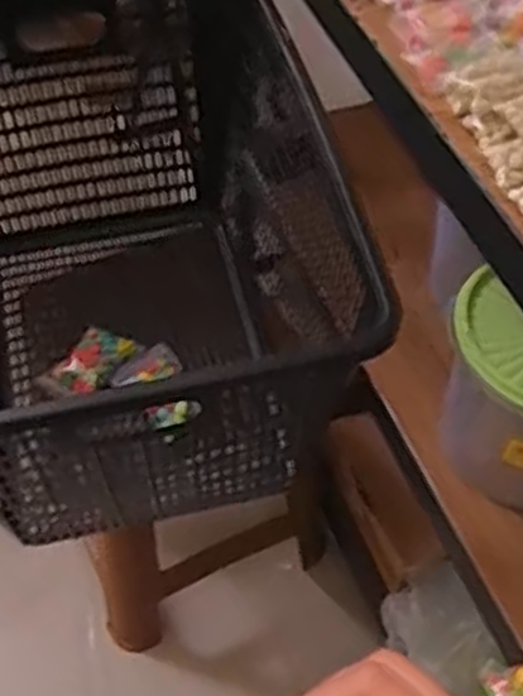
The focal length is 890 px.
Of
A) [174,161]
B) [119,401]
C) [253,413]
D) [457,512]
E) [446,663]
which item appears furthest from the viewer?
[174,161]

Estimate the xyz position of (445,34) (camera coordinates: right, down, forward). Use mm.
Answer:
(156, -264, 787)

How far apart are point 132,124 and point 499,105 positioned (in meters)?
0.570

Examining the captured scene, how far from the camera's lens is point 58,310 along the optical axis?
1128 millimetres

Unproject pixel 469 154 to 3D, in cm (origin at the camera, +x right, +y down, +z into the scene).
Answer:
(16.0, -14.8, 70.9)

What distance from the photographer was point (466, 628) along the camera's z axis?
3.461 feet

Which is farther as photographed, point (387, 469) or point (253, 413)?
point (387, 469)

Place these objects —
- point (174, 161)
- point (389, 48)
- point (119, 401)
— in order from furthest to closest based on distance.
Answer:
point (174, 161) → point (389, 48) → point (119, 401)

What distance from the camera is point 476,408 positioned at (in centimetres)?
91.8

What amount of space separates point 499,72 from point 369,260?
0.572 feet

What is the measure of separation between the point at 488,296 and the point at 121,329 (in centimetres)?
46.1

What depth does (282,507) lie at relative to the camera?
1.227m

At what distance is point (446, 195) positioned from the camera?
2.798 feet

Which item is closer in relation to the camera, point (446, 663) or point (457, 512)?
point (457, 512)

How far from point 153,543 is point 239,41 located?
65.4cm

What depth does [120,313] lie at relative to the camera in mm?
1124

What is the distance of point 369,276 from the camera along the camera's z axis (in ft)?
2.358

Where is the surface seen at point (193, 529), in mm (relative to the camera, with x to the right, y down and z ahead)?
(-93, 249, 1201)

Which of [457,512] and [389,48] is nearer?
[389,48]

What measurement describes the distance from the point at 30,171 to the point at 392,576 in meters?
0.741

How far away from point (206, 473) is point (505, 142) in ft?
1.259

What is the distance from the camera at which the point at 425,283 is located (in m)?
1.128

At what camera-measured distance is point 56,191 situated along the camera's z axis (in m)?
1.155
